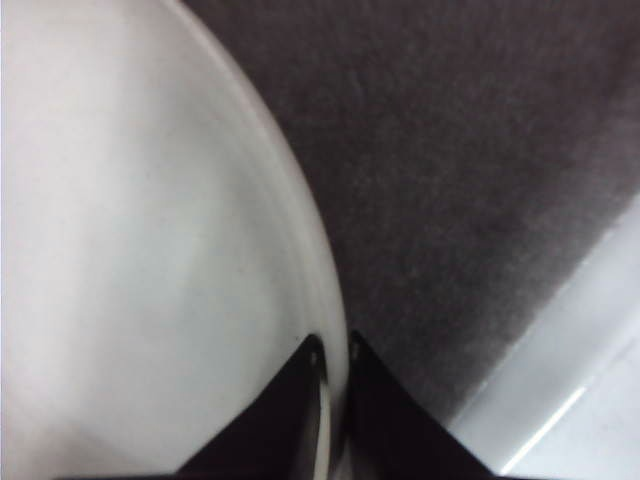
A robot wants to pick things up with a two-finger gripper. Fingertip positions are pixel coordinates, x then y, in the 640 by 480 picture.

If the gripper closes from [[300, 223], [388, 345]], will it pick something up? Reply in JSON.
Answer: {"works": false, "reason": "slips"}

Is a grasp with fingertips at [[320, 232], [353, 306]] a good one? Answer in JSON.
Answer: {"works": false, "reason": "slips"}

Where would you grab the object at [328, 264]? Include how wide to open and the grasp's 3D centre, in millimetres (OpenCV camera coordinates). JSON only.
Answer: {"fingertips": [[307, 288], [369, 250]], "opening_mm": 23, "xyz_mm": [1, 9, 125]}

